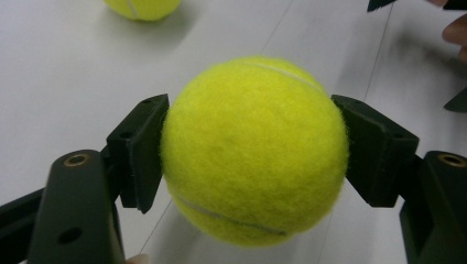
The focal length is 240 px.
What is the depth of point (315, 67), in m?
0.201
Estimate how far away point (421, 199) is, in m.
0.070
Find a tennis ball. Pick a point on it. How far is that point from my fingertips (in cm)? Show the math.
Where the fingertips would meet: at (243, 121), depth ~ 10.8 cm
Tennis ball: at (254, 145), depth ~ 7.4 cm
Ahead = object depth - fingertip depth = 7.4 - 10.8 = -3.4 cm
Right of the fingertips ~ 0.2 cm
Down from the fingertips ~ 0.9 cm
Straight-line distance = sqrt(ahead**2 + right**2 + down**2) = sqrt((-3.4)**2 + 0.2**2 + 0.9**2) = 3.5 cm
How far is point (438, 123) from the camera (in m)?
0.197
